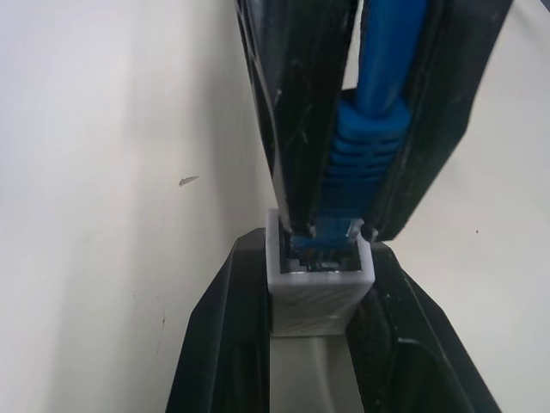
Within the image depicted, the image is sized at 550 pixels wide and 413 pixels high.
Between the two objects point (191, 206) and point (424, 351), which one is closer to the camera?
point (424, 351)

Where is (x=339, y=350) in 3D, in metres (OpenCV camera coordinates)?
(0.017, 0.038, 0.089)

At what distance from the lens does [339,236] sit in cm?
6.3

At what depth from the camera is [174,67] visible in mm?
150

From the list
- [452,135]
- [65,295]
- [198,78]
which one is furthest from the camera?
[198,78]

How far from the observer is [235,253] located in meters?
0.075

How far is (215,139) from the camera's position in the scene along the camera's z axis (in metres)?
0.130

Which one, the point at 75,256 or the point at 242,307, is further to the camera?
the point at 75,256

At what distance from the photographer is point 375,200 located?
5.6cm

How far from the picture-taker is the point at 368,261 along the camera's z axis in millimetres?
68

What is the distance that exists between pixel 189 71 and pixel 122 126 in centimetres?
3.9

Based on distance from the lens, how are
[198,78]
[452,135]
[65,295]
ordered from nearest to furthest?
[452,135] → [65,295] → [198,78]

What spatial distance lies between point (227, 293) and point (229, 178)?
6.3 centimetres

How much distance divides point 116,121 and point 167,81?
2.9 cm

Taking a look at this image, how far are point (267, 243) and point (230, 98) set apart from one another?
8.9 centimetres

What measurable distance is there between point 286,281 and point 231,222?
49mm

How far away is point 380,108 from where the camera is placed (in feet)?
0.161

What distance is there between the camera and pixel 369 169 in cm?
5.3

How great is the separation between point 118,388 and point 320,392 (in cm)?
5.2

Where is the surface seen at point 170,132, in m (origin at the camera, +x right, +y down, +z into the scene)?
(-0.041, -0.030, 0.132)

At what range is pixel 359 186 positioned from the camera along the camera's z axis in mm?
55

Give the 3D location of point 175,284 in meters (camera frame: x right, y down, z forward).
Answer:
(-0.029, 0.023, 0.101)
